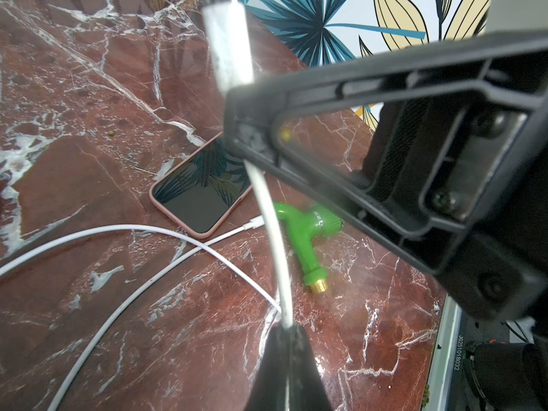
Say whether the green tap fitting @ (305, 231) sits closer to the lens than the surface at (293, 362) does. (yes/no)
no
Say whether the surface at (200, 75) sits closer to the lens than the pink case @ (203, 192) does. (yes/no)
no
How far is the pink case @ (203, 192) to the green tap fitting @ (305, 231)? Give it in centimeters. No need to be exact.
12 centimeters
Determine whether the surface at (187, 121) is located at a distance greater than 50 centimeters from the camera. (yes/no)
no
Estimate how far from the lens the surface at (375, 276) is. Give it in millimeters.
292 millimeters
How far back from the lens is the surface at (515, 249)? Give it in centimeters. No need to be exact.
6 centimeters
